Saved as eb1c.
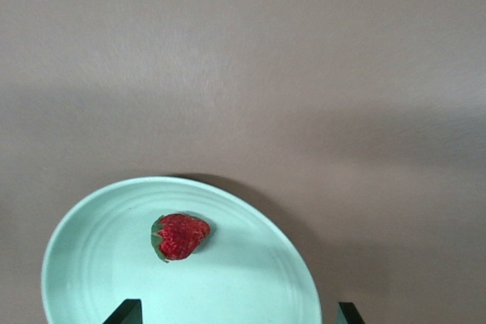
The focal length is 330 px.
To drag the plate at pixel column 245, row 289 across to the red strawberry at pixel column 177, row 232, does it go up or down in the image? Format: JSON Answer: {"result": "up"}
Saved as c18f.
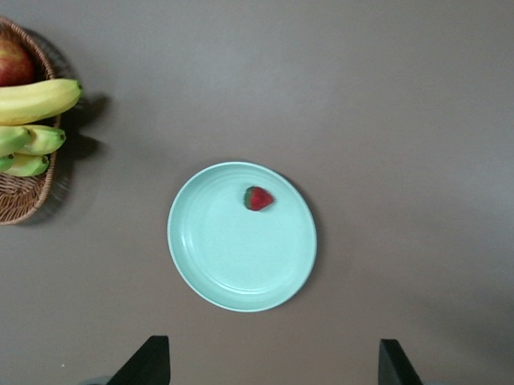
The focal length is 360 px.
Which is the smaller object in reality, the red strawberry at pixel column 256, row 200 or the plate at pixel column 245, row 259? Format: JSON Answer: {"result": "red strawberry"}
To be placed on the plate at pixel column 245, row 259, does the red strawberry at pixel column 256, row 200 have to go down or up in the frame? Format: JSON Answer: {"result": "down"}
